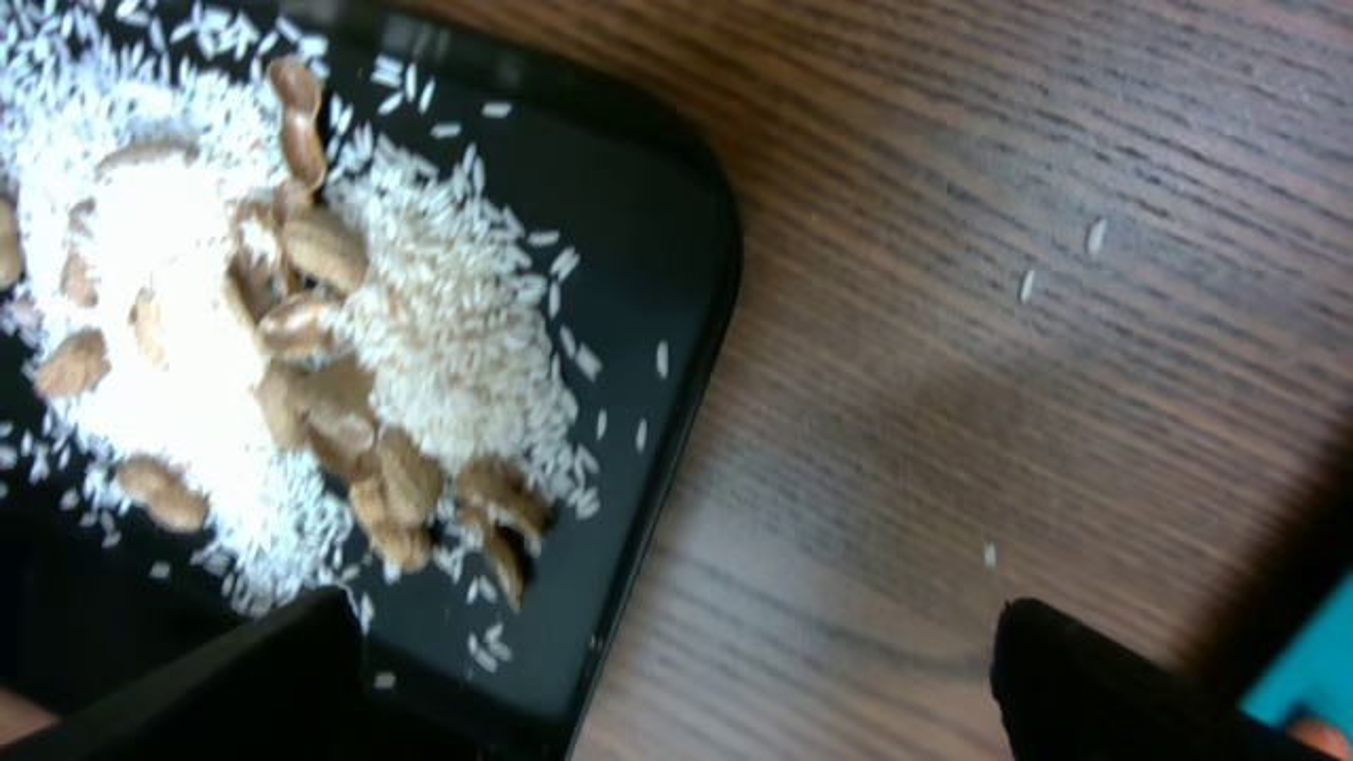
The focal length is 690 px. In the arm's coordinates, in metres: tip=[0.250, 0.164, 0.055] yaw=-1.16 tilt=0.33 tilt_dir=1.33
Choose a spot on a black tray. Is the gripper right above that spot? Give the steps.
Black tray: pixel (603, 170)
Going straight down, the gripper lands at: (748, 468)
Error right in the picture ≈ -0.032 m
Error up in the picture ≈ 0.063 m
Picture right, in the arm's axes = (cos(yaw), sin(yaw)) = (cos(-1.16), sin(-1.16)) = (0.399, -0.917)
Picture up, in the arm's axes = (-sin(yaw), cos(yaw)) = (0.917, 0.399)
Move = error right × picture right + error up × picture up = -0.032 × (0.399, -0.917) + 0.063 × (0.917, 0.399) = (0.045, 0.054) m
Goal = tip + move = (0.250, 0.164) + (0.045, 0.054) = (0.295, 0.218) m
Length of the move = √(0.045² + 0.054²) = 0.070 m
Lined up (within 0.02 m)? 0.070 ≥ 0.02, so no
